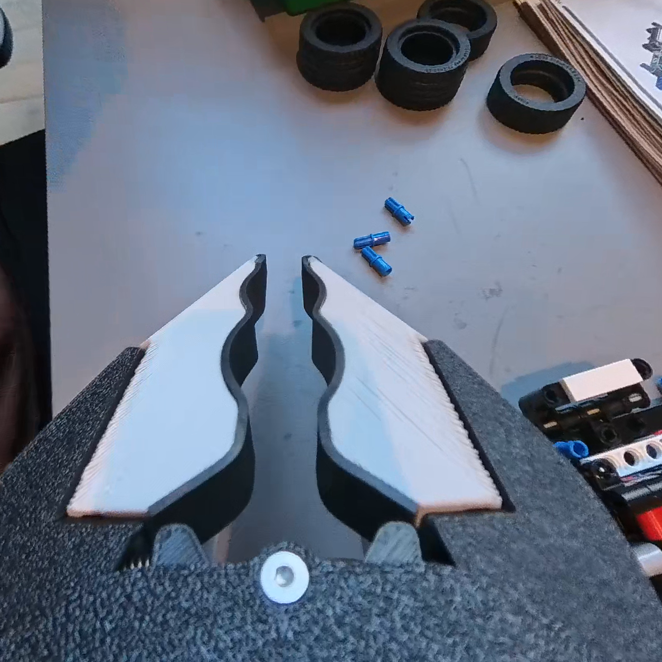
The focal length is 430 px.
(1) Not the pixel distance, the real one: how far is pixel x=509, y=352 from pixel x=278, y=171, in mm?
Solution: They're about 132 mm apart.
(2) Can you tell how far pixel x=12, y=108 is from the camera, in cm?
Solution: I'd estimate 107.1 cm.
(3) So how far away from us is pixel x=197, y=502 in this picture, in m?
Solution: Roughly 0.066 m from the viewpoint.
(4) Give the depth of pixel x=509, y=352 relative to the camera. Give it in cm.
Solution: Its depth is about 17.9 cm.
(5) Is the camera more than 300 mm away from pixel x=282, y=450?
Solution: no
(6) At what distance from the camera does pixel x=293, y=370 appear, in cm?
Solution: Around 16.9 cm.
